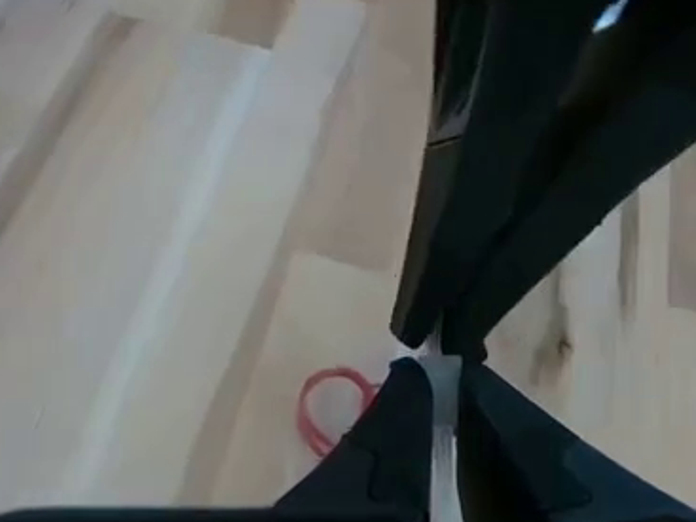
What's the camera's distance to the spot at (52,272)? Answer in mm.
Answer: Approximately 257 millimeters.
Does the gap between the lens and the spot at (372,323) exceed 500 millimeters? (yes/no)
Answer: no
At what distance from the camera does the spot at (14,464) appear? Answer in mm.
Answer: Roughly 221 millimeters from the viewpoint.
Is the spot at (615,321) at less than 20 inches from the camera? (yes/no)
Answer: yes
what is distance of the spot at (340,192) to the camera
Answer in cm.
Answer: Roughly 29.3 centimeters.
